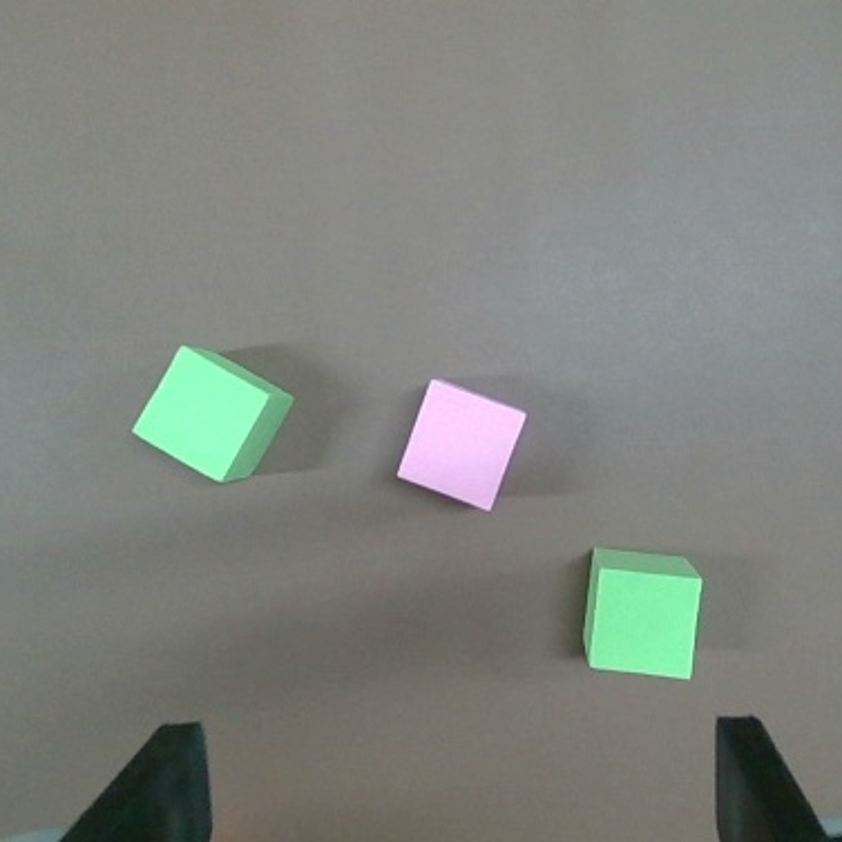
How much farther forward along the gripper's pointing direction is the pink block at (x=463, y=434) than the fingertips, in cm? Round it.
34 cm
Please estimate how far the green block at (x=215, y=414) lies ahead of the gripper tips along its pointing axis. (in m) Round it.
0.34 m
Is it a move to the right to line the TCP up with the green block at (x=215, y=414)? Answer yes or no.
no
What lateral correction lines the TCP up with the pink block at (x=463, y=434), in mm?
left 19 mm
